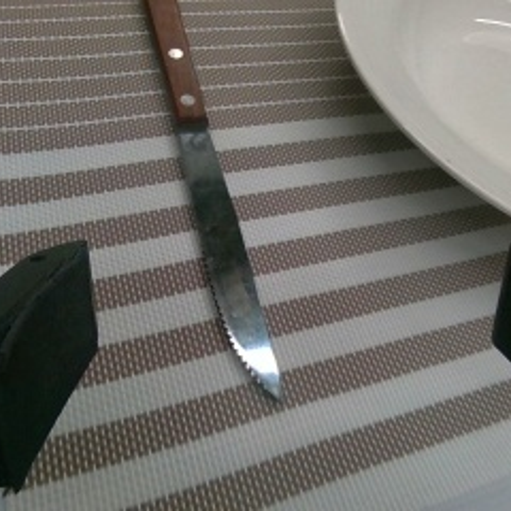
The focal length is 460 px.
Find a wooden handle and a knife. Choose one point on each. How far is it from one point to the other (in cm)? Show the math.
Wooden handle: pixel (175, 54), depth ≈ 19.5 cm
Knife: pixel (233, 284), depth ≈ 15.6 cm
Offset in the image plane ≈ 9.8 cm
Depth offset = 19.5 − 15.6 = 3.9 cm
Total distance = √(offset in the image plane² + depth offset²) = √(9.8² + 3.9²) = 10.5 cm
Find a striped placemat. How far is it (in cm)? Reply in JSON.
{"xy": [411, 420], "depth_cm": 14.4}
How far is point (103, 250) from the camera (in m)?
0.156
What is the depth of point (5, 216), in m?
0.157
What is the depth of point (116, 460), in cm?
12.6
